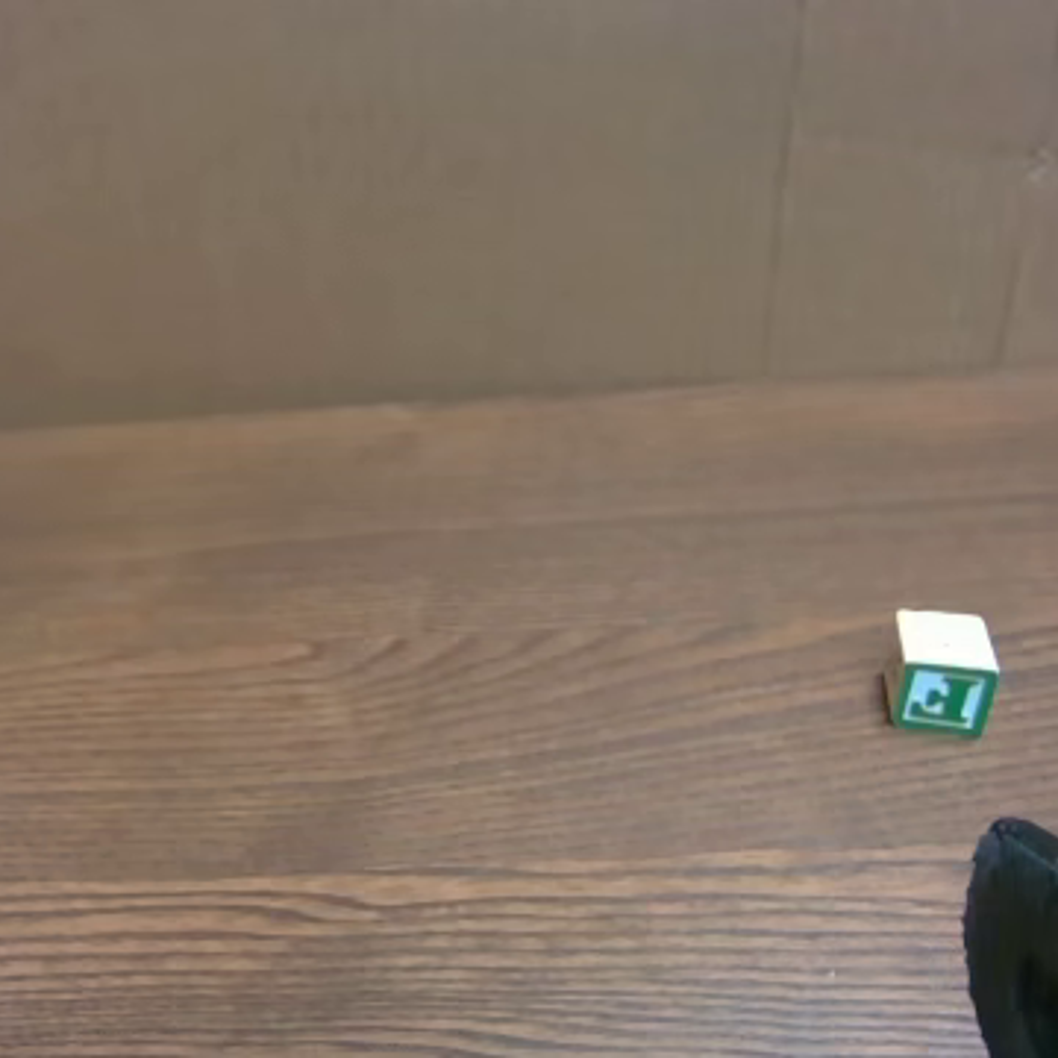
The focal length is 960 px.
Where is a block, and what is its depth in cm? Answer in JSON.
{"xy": [944, 677], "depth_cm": 32.1}
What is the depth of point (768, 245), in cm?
57.3
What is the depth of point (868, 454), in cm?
50.9
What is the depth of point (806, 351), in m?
0.604
